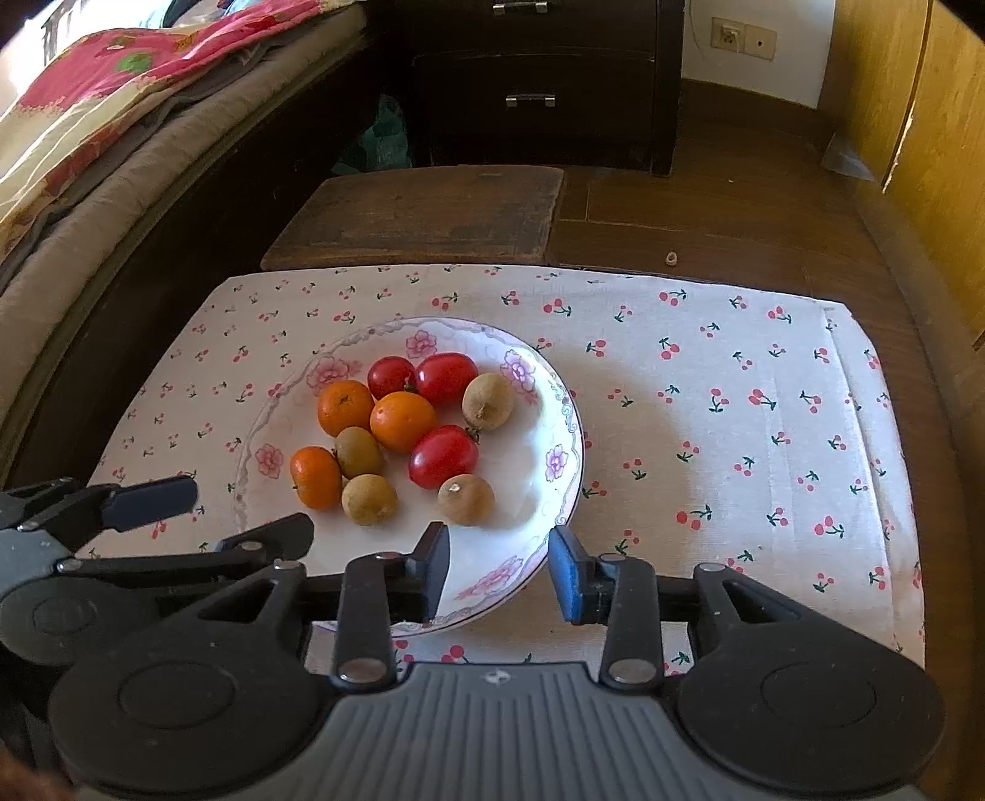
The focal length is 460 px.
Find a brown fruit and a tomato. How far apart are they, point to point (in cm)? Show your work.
Brown fruit: at (466, 499), depth ≈ 21.2 cm
Tomato: at (446, 451), depth ≈ 22.4 cm
Offset across the image ≈ 2.4 cm
Depth offset = 22.4 - 21.2 = 1.2 cm
Straight-line distance = sqrt(offset across the image^2 + depth offset^2) = sqrt(2.4^2 + 1.2^2) = 2.7 cm
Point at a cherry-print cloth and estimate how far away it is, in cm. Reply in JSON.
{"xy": [737, 415], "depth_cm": 24.3}
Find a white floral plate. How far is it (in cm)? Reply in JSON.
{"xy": [531, 460], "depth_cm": 23.3}
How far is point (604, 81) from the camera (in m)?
0.64
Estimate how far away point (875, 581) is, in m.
0.17
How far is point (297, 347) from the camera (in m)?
0.32
